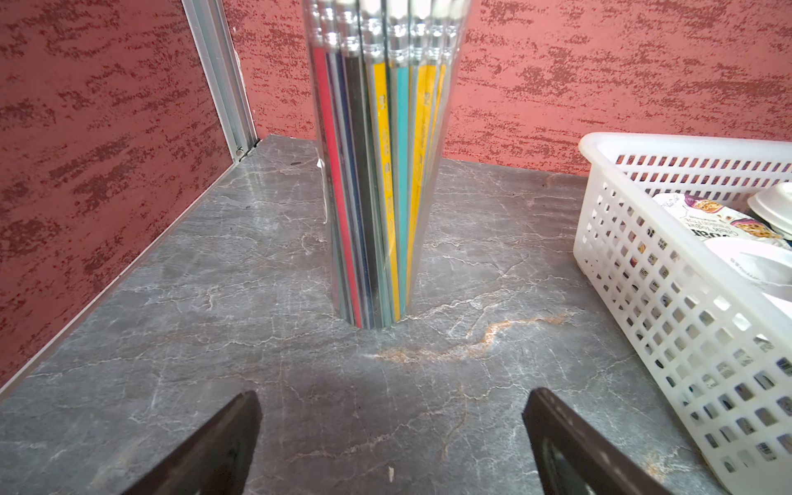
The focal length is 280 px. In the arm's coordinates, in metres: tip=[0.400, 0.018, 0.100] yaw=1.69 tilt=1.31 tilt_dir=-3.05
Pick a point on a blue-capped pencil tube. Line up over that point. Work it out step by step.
Blue-capped pencil tube: at (376, 192)
Where the gripper would land: (379, 470)
Error right in the picture ≈ -0.011 m
Error up in the picture ≈ 0.080 m
Picture right, in the arm's axes = (cos(yaw), sin(yaw)) = (cos(1.69), sin(1.69)) = (-0.119, 0.993)
Picture up, in the arm's axes = (-sin(yaw), cos(yaw)) = (-0.993, -0.119)
Move = error right * picture right + error up * picture up = -0.011 * (-0.119, 0.993) + 0.080 * (-0.993, -0.119) = (-0.078, -0.020) m
Goal = tip + move = (0.400, 0.018) + (-0.078, -0.020) = (0.322, -0.002) m
Length of the move = sqrt((-0.078)^2 + (-0.020)^2) = 0.081 m
Lined up before moving (within 0.02 m)? 0.081 >= 0.02, so no
